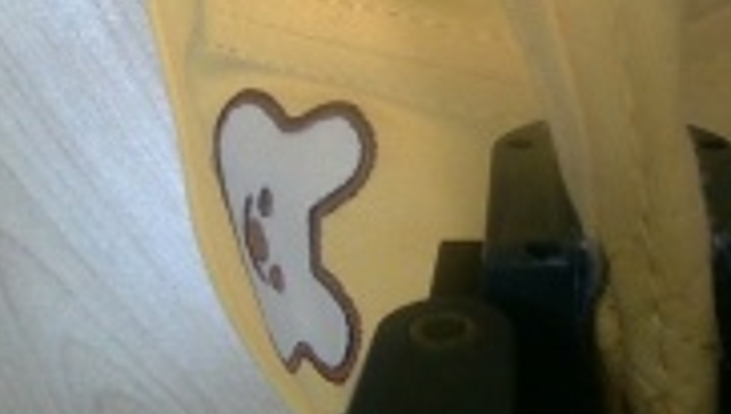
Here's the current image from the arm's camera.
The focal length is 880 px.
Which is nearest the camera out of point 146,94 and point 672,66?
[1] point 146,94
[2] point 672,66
2

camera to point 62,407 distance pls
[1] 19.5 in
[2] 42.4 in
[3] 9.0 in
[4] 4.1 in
3

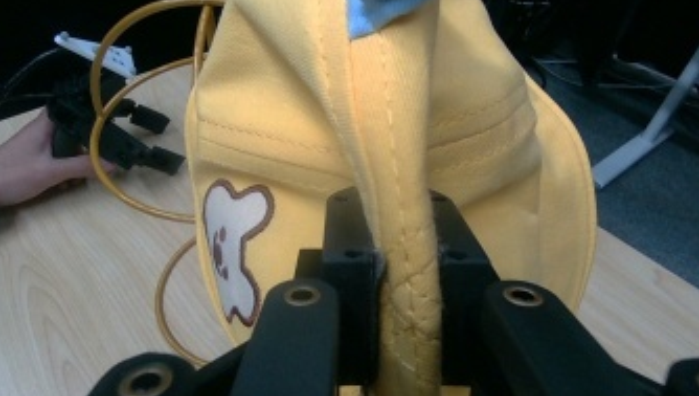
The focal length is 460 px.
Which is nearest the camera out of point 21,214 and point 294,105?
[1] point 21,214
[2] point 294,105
2

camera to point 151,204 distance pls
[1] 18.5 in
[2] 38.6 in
1

